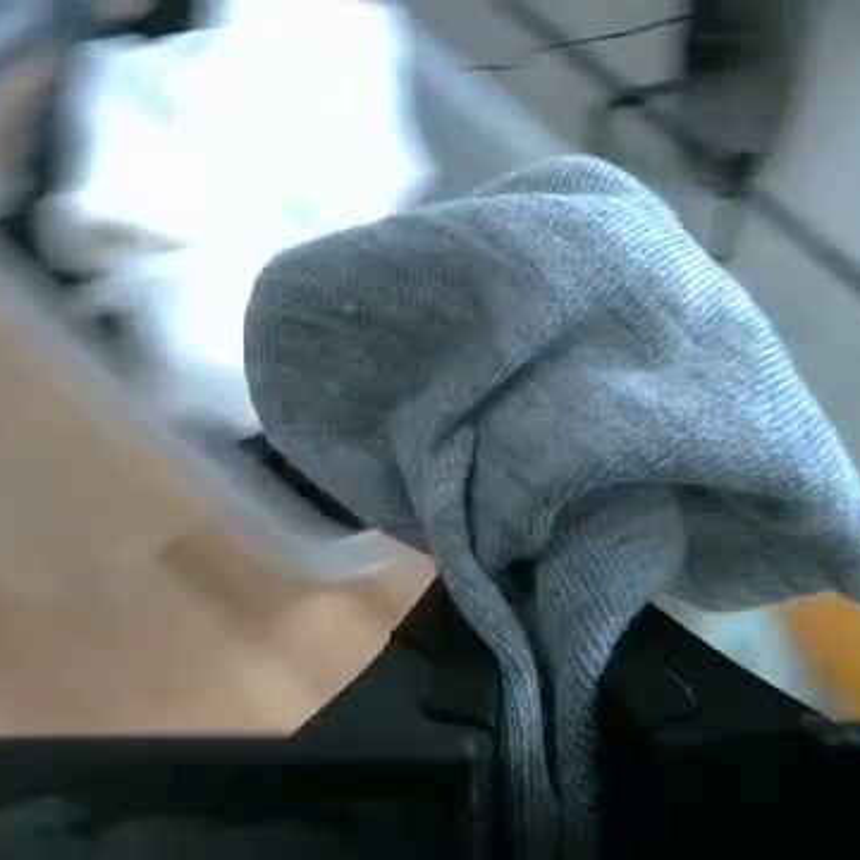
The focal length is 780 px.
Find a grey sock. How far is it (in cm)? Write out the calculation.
Location: (555, 455)
Edge pixels: (422, 549), (760, 311)
Size in the image = √((760 - 422)² + (549 - 311)²) = 413 px
Real size ≈ 4.8 cm
Distance = focal length × real size / size in the image = 780 × 4.8 / 413 = 9.1 cm
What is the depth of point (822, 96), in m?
1.963
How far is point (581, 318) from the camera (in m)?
0.087
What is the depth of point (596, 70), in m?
1.781
